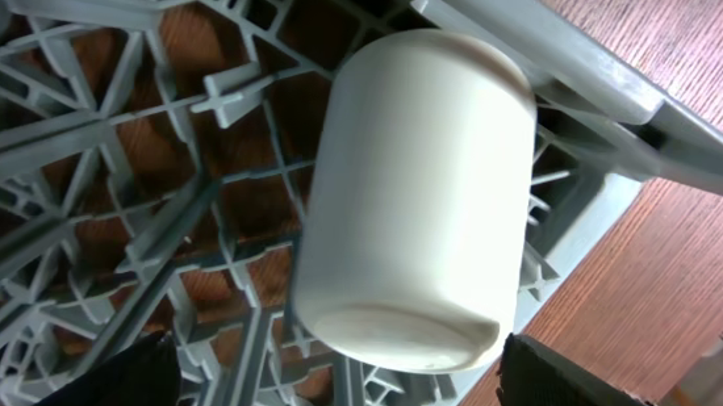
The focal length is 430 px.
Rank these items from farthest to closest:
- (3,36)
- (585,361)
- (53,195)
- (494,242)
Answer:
(585,361) > (53,195) > (3,36) > (494,242)

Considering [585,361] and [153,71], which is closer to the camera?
[153,71]

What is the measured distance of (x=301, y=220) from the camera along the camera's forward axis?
8.13 inches

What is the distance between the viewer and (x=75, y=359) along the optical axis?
21.6cm

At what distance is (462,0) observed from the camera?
9.8 centimetres

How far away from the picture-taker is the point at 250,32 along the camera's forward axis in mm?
173

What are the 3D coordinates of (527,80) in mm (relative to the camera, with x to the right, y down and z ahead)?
(50, -37, 130)

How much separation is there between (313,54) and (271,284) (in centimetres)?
11.4

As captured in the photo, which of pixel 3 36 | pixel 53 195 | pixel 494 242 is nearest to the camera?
pixel 494 242

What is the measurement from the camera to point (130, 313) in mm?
167

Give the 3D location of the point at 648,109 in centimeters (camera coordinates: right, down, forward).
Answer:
(6.8, -2.2, 10.4)

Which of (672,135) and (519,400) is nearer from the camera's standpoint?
(519,400)

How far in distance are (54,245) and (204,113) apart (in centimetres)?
9.5

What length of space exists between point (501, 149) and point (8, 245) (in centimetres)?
19.2

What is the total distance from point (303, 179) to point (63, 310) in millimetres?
141

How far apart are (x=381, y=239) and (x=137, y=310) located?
0.399 ft

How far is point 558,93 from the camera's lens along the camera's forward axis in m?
0.13

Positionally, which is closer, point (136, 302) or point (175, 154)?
point (136, 302)

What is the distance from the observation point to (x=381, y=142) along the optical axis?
0.372 ft

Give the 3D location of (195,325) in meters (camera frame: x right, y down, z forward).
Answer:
(-0.087, 0.064, 0.218)

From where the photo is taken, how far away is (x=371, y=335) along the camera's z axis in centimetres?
11.2

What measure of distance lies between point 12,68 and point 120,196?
67 millimetres

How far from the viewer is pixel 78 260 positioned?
0.651ft
